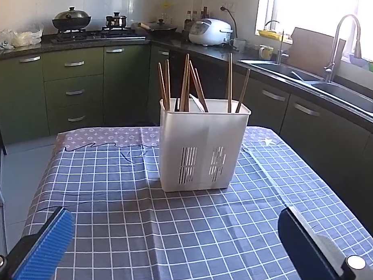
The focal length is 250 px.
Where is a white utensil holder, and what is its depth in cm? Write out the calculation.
Location: (203, 147)
Edge pixels: (159, 145), (240, 145)
Apparent size = 240 − 159 = 81 px
Actual size ≈ 13.9 cm
Distance from the camera = focal length × actual size ÷ apparent size = 250 × 13.9 ÷ 81 = 42.9 cm
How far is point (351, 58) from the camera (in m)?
1.13
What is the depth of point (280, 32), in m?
1.57
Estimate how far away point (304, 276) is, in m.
0.08
